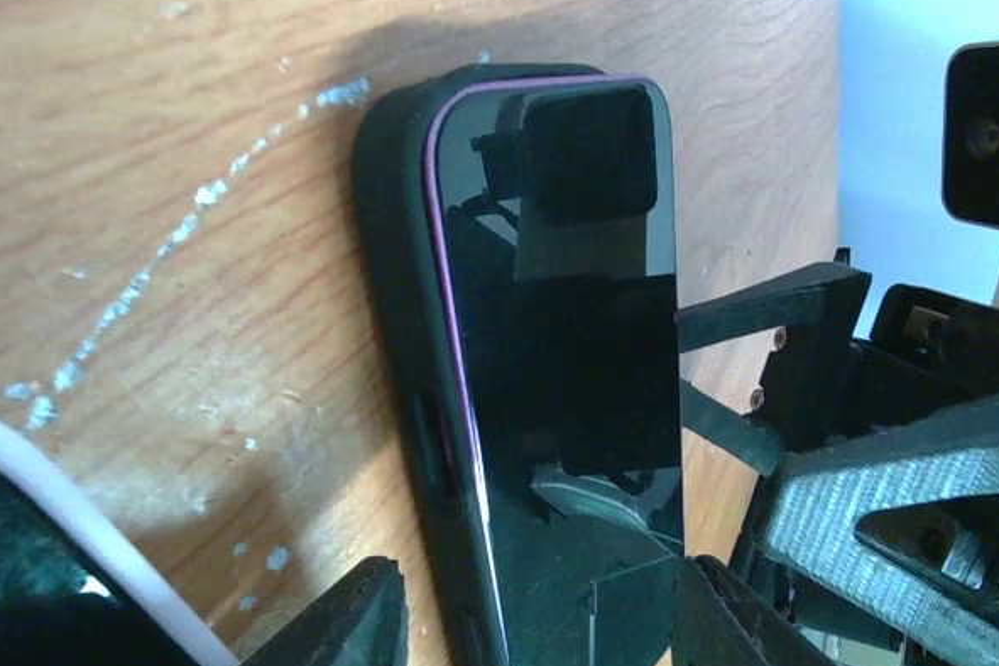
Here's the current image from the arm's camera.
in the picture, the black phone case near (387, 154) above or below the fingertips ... Above
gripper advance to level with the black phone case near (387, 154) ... 0.8 in
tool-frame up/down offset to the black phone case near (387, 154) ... 2.3 in up
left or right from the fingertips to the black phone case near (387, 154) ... Left
